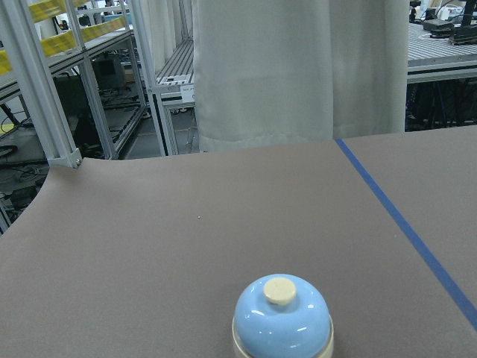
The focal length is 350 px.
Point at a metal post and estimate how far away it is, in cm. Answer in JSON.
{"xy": [22, 44], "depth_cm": 39.8}
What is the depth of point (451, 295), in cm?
25.0
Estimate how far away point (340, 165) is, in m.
0.438
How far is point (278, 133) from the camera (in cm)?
108.5
